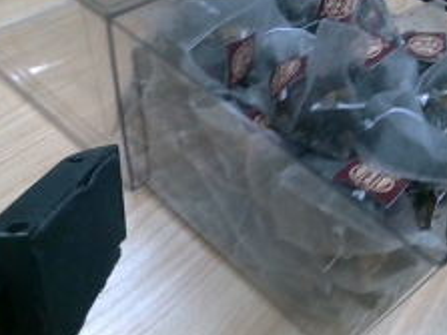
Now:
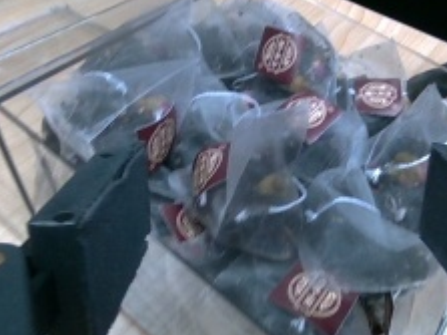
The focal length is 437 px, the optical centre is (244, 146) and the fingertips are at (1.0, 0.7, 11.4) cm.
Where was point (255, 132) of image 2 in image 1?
[326, 49]
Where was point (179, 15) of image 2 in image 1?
out of view
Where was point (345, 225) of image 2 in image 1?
[398, 131]
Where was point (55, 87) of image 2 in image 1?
[158, 10]
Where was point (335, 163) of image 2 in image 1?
[388, 87]
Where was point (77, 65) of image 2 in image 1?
out of view
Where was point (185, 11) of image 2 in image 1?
out of view
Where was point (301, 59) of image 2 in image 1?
[359, 8]
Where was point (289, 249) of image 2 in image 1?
[348, 151]
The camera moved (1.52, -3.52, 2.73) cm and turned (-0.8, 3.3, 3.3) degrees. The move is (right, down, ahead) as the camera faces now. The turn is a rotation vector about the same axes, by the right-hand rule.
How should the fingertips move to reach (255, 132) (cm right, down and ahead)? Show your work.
Match in image 1: (326, 49)
Lens distortion: small
Without the rotation = (326, 49) rotated by (0.8, -3.3, -3.3) degrees = (295, 40)
Shift in y = 40 - 132 = -92 px
Pixels from centre = 40 - 146 = -106 px
Depth = (focal length * move down - pixels from centre * move ahead) / shift = (437 * (-3.52) - (-106) * 2.73) / (-92) = (-1538.24 - (-289.38)) / (-92) = -1248.86 / (-92) = 13.6 cm
Right of the camera = (x - centre x) * depth / focal length = (255 - 244) * 13.6 / 437 = 0.3 cm
Down from the camera = (y - centre y) * depth / focal length = (132 - 146) * 13.6 / 437 = -0.4 cm
From the fingertips = (right, down, depth) - fingertips = (0.3, -0.4, 13.6) - (1.0, 0.7, 11.4) = (-0.7, -1.1, 2.2) cm
Between the fingers? no
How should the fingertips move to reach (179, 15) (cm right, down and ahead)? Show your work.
Match in image 1: out of view, so can't triangulate
Estimated depth: about 17.7 cm
Right of the camera = (x - centre x) * depth / focal length = (179 - 244) * 17.7 / 437 = -2.6 cm
Down from the camera = (y - centre y) * depth / focal length = (15 - 146) * 17.7 / 437 = -5.3 cm
From the fingertips = (right, down, depth) - fingertips = (-2.6, -5.3, 17.7) - (1.0, 0.7, 11.4) = (-3.6, -6.0, 6.3) cm
Between the fingers? no
